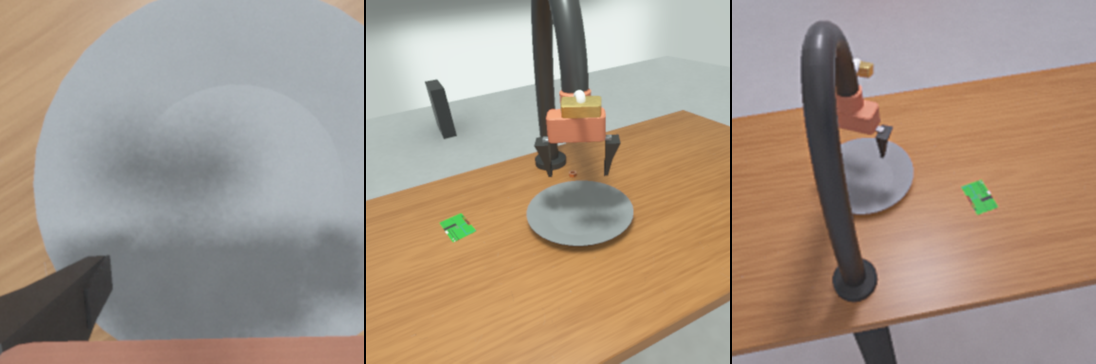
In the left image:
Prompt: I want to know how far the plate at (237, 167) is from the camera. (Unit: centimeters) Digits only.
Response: 25.3

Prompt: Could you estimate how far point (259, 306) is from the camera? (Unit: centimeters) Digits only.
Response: 26.8

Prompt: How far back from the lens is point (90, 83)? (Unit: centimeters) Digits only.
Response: 23.4

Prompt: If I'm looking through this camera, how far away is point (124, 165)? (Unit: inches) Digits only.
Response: 10.1

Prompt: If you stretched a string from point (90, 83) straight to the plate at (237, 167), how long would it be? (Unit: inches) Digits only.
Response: 3.6

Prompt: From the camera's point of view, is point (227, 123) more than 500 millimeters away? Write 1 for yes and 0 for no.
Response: 0

